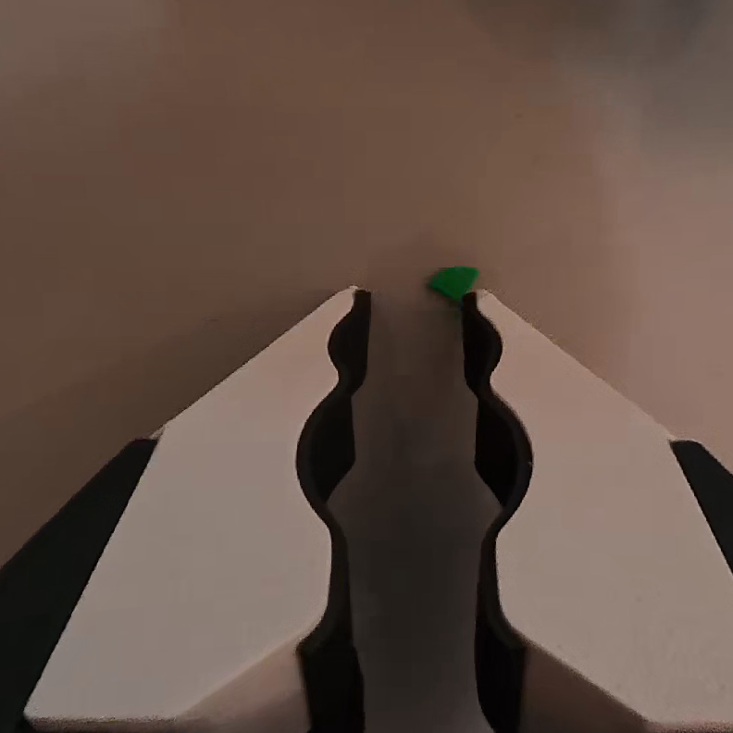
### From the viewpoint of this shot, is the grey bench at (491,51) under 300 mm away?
yes

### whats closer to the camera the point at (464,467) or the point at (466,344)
the point at (466,344)

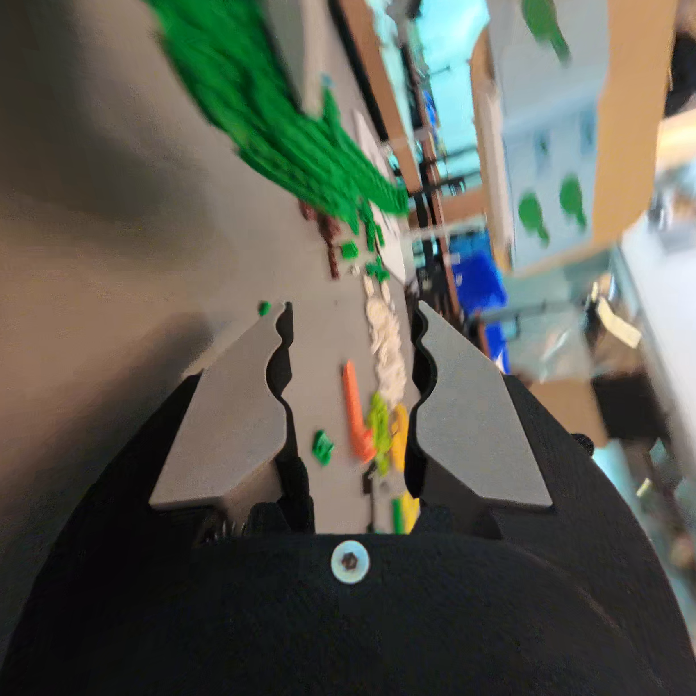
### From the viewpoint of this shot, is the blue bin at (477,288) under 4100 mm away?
yes

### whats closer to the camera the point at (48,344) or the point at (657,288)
the point at (48,344)

